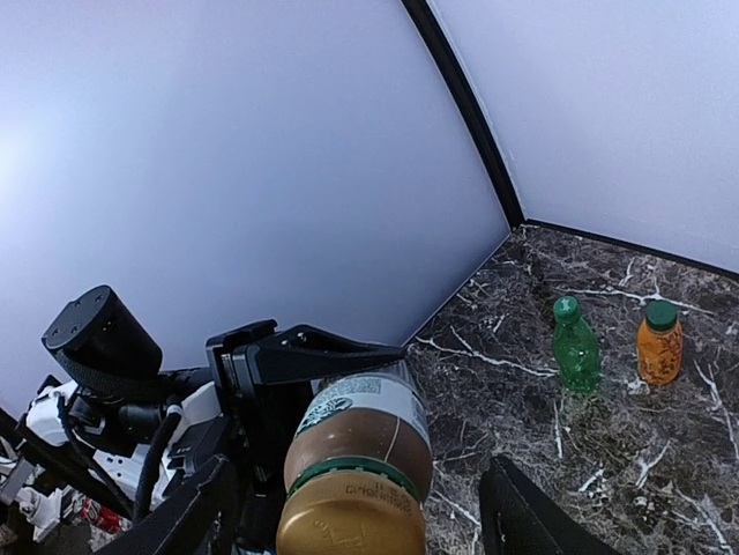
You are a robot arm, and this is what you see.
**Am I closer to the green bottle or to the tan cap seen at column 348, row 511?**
tan cap

